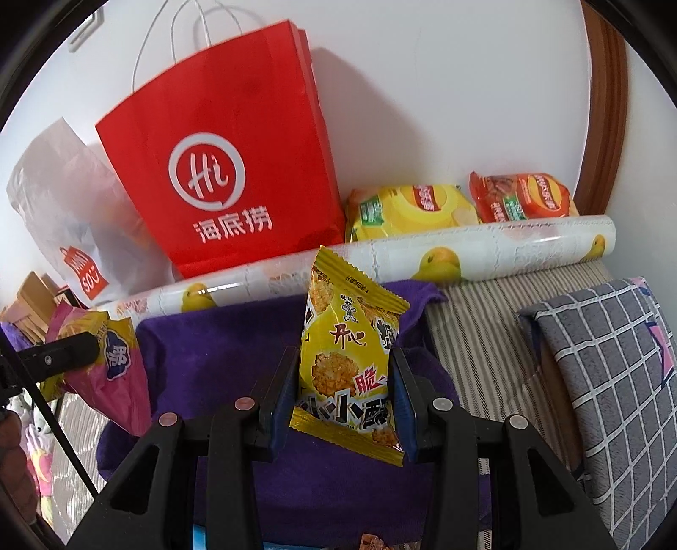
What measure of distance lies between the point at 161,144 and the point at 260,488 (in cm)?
31.4

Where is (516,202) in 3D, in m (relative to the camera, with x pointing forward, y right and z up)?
(0.287, 0.236, 0.118)

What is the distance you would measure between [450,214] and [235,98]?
0.262 m

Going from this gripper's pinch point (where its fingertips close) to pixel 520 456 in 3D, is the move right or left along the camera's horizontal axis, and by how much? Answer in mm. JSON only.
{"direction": "right", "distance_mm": 47}

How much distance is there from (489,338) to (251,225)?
0.869ft

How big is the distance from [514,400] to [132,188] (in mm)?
434

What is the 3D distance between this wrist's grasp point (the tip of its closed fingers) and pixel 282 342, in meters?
0.134

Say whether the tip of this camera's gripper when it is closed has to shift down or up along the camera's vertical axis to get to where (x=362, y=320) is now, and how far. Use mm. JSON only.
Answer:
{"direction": "up", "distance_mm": 24}

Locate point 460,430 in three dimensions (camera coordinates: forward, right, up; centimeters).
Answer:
(6.3, 3.4, -4.2)

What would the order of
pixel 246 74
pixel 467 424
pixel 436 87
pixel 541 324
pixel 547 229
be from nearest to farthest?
pixel 467 424, pixel 246 74, pixel 541 324, pixel 547 229, pixel 436 87

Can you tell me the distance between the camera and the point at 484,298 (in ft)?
0.824

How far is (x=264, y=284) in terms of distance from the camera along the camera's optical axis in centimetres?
24.2

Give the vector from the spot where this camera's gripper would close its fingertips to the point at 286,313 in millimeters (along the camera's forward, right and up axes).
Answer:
(118, -56, 13)

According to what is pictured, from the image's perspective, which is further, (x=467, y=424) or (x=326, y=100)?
(x=326, y=100)

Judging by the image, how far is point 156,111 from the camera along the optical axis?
15.0 centimetres

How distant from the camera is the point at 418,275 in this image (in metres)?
0.233

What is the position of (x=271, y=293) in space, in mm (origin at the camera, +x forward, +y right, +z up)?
(244, -69, -5)

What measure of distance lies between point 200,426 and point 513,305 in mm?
284

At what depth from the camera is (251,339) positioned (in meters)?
0.253

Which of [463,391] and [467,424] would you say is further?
[463,391]

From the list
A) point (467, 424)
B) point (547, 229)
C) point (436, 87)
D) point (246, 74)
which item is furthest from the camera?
point (436, 87)

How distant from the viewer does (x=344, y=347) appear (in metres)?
0.093

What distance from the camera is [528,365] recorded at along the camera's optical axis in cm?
19.1

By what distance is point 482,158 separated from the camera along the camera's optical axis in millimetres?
316

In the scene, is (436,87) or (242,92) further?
(436,87)

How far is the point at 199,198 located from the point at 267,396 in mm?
229

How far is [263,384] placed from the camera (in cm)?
9.0
